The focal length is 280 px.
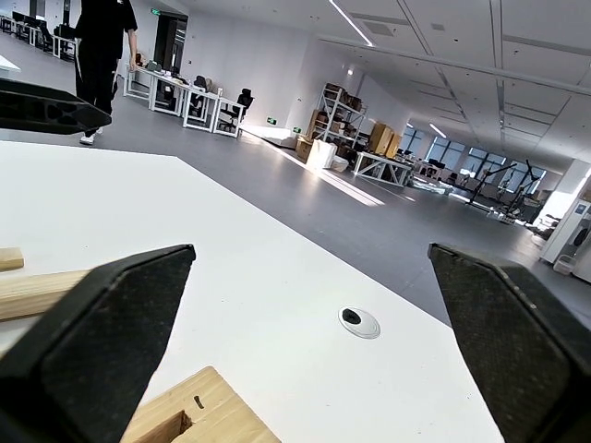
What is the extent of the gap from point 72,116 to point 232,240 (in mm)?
269

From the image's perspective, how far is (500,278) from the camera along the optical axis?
6.2 cm

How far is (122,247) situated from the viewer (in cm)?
35.4

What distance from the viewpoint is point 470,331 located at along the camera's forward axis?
74 mm

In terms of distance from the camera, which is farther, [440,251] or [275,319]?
[275,319]

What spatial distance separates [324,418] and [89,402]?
0.222m

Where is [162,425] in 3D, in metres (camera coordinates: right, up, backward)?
(-0.083, -0.109, -0.161)

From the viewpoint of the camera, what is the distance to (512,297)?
60 mm

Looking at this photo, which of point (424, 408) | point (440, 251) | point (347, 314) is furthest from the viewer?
point (347, 314)

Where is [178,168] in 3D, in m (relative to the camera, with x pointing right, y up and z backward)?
(-0.318, 0.166, -0.692)

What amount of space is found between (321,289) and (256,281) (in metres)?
0.097

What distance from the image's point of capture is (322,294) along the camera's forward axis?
39.6 centimetres

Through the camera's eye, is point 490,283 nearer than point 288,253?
Yes

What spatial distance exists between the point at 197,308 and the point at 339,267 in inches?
10.22

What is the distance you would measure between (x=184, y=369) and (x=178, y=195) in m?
0.400

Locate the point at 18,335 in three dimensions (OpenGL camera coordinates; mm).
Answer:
(-220, -76, -210)

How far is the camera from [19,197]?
38.1cm

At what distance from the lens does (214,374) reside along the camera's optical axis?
19.6cm

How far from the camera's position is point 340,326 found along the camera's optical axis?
34.6 cm

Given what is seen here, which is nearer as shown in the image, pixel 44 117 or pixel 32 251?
pixel 44 117

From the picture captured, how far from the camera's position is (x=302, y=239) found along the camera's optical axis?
0.549 meters

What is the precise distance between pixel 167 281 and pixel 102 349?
0.027 metres

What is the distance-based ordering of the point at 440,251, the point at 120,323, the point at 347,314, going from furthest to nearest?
the point at 347,314, the point at 440,251, the point at 120,323
